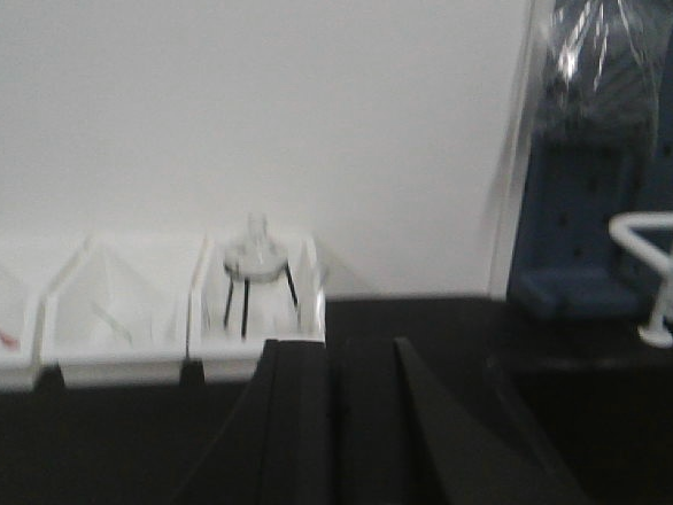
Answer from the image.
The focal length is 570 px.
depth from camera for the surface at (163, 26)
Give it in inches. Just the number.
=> 27.4
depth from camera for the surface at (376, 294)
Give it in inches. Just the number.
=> 35.4
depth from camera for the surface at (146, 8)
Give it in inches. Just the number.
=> 27.0
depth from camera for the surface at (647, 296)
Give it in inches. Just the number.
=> 33.4
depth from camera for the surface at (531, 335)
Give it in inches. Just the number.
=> 32.1
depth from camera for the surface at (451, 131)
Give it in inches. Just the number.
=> 31.4
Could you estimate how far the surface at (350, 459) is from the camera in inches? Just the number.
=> 3.3
